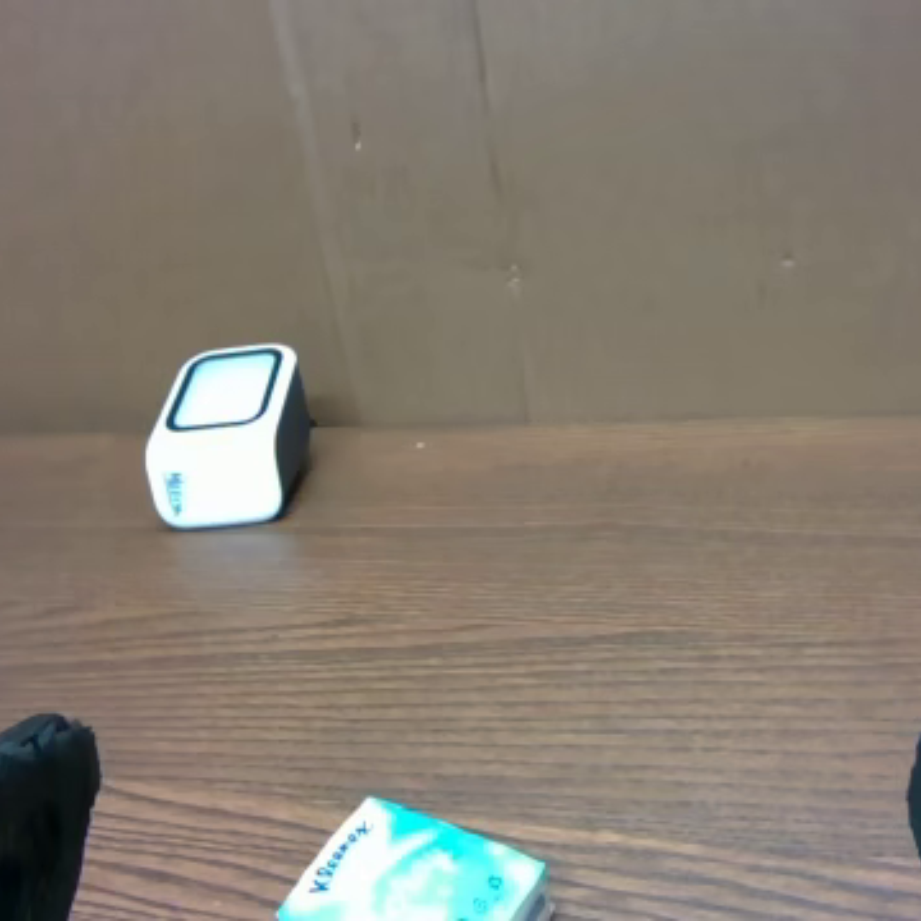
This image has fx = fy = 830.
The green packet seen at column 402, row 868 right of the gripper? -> No.
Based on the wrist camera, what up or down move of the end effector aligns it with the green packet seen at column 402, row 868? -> Down by 15.9 centimetres.
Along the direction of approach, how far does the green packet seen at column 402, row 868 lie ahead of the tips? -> 11.4 centimetres.
